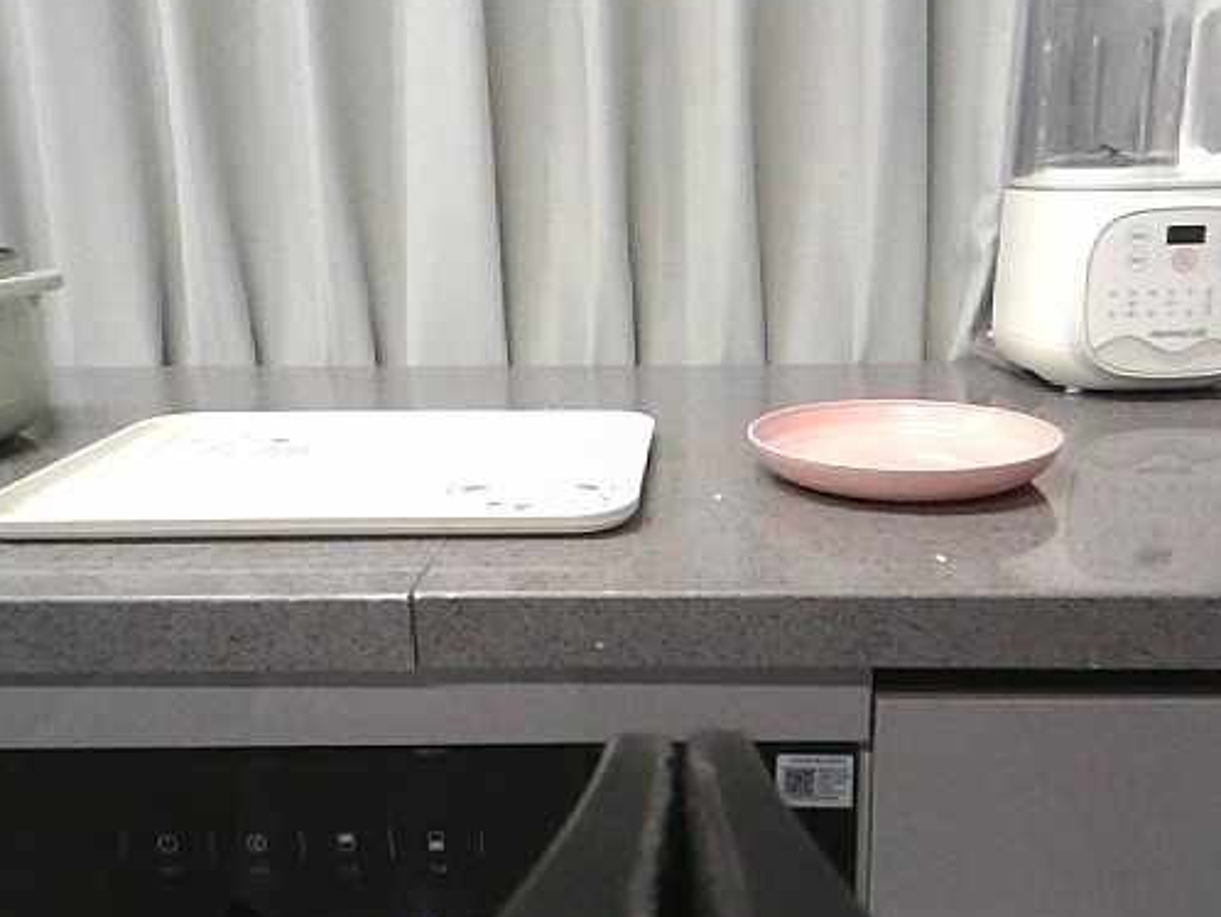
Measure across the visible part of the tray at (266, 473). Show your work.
True span ~ 37.3 cm
Edge pixels: (27, 476), (643, 469)
Span in the image = sqrt((643 - 27)**2 + (476 - 469)**2) = 616 px
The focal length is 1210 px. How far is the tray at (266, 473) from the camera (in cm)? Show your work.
Distance from the camera = focal length * true span / span in the image = 1210 * 37.3 / 616 = 73.3 cm
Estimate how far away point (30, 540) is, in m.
0.670
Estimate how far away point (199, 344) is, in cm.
120.3
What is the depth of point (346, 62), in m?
1.124
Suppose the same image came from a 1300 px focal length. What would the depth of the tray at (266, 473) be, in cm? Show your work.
Distance from the camera = focal length * true span / span in the image = 1300 * 37.3 / 616 = 78.7 cm
